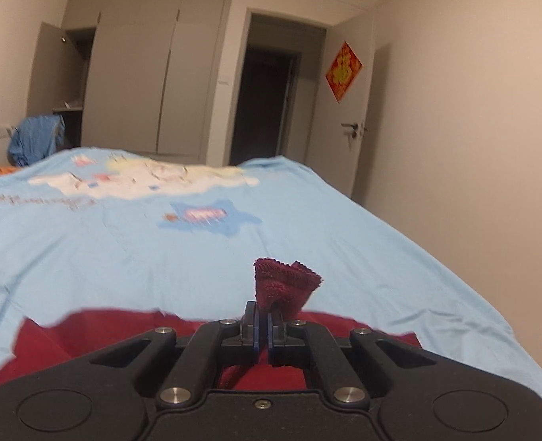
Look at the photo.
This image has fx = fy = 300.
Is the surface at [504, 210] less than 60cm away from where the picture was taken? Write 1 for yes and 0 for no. 0
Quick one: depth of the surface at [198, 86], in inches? Roughly 97.1in
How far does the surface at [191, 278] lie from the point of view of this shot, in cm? Roughly 44.9cm
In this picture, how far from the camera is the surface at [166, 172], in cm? Roughly 124.5cm
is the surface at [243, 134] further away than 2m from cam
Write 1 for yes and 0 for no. 1
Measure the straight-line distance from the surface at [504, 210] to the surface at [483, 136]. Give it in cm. Roughly 43.9cm
